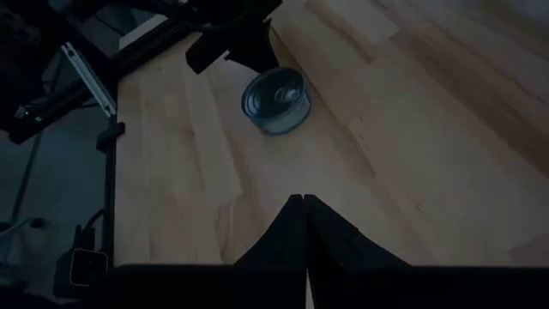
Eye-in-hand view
What gripper opening do I need for the blue-labelled tin? Reply in plain English.
Answer: 0.08 metres, roughly.
camera to the blue-labelled tin distance pls
Reply in plain English.
Answer: About 0.35 metres.
